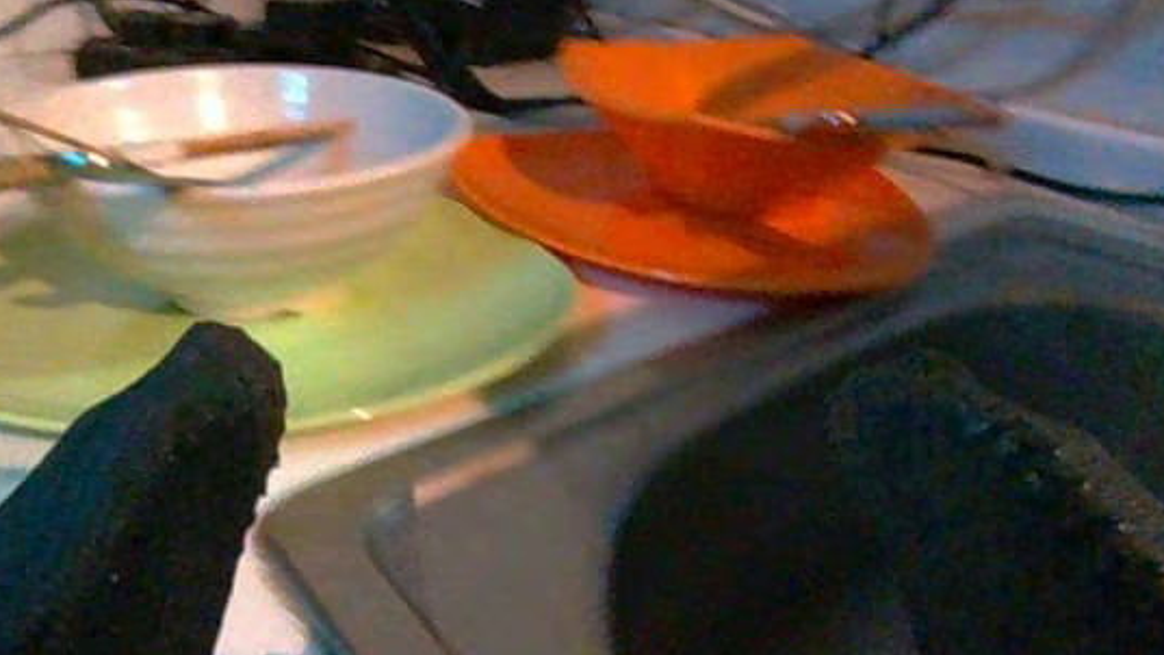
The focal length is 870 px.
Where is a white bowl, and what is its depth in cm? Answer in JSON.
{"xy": [239, 250], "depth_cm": 26.7}
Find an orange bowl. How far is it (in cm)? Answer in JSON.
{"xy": [712, 152], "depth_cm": 37.0}
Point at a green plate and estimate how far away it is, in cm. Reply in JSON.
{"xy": [18, 337], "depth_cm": 28.0}
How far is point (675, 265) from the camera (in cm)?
35.5
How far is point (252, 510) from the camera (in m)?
0.090
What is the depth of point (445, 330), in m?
0.294
